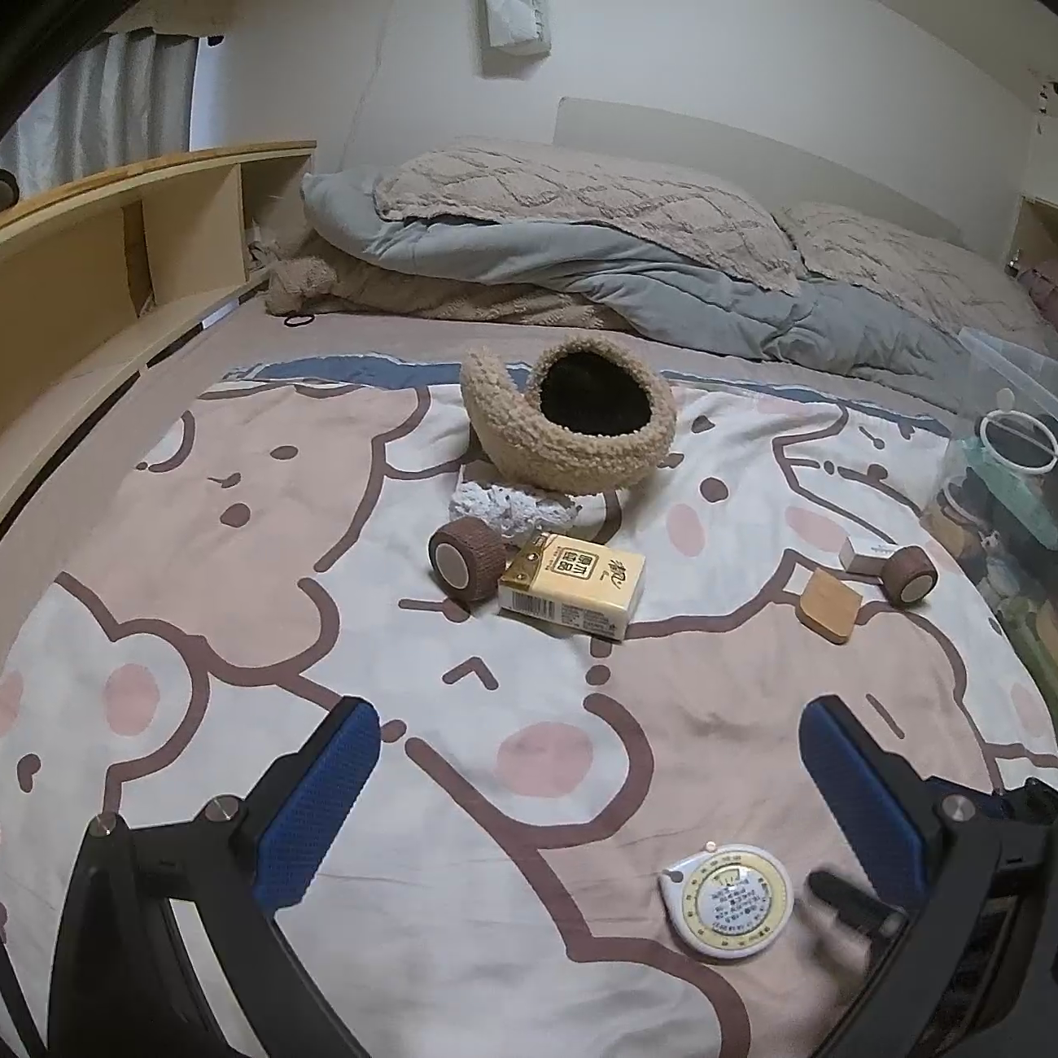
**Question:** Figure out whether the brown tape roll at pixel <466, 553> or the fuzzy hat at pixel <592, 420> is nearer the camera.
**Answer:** Going with the brown tape roll.

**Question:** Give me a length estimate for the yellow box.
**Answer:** 2.9 inches end to end.

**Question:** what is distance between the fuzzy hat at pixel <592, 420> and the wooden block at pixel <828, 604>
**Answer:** Approximately 8.9 inches.

